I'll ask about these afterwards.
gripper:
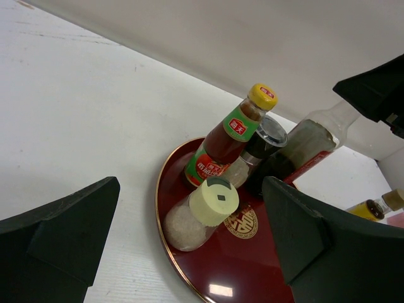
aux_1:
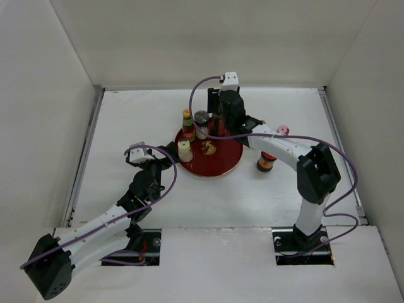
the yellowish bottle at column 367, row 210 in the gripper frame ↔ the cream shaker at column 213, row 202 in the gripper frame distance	30.8 centimeters
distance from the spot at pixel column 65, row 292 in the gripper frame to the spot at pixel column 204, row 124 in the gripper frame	43.4 centimeters
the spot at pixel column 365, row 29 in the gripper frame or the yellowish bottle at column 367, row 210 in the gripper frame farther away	The spot at pixel column 365, row 29 in the gripper frame
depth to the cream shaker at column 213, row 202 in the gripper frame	25.6 centimeters
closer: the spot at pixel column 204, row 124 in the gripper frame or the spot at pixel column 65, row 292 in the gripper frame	The spot at pixel column 65, row 292 in the gripper frame
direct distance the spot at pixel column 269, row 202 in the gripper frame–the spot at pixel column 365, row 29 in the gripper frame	59.2 centimeters
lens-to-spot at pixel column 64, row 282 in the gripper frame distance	9.1 centimeters
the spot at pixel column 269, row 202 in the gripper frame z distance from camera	13.6 centimeters
